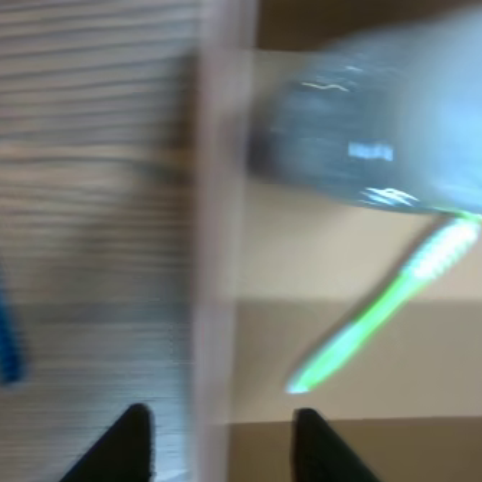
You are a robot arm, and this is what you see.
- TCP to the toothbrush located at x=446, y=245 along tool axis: 5.6 in
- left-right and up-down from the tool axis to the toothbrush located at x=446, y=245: right: 4.4 in and down: 0.9 in
